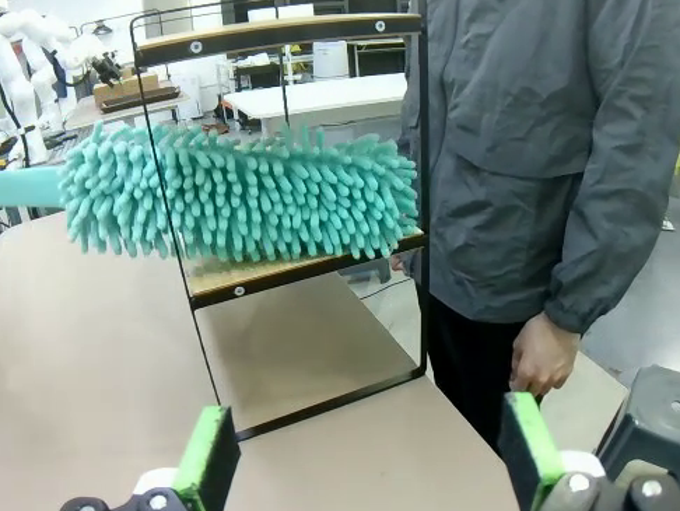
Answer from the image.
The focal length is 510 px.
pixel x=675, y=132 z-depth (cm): 39
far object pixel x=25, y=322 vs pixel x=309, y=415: pixel x=25, y=322
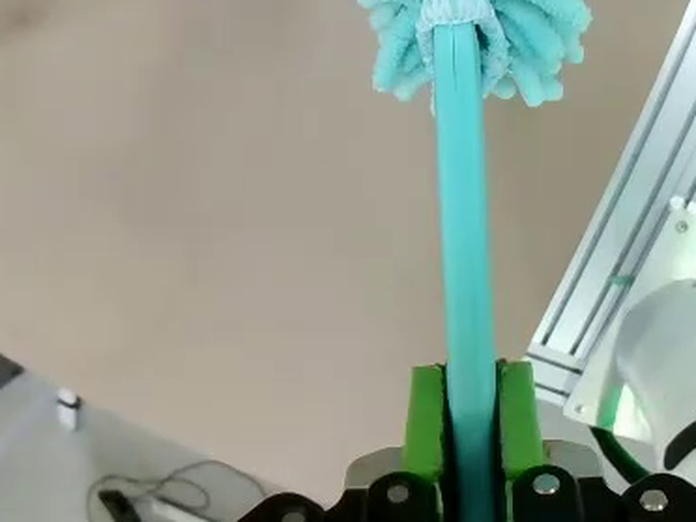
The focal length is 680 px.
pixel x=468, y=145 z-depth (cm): 13
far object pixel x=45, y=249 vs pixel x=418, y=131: pixel x=45, y=249
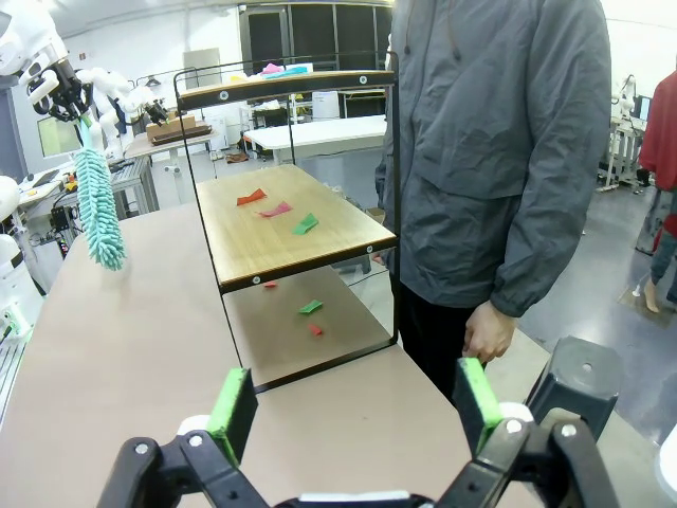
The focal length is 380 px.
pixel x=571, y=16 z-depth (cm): 33
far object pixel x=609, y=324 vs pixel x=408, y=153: pixel x=609, y=324
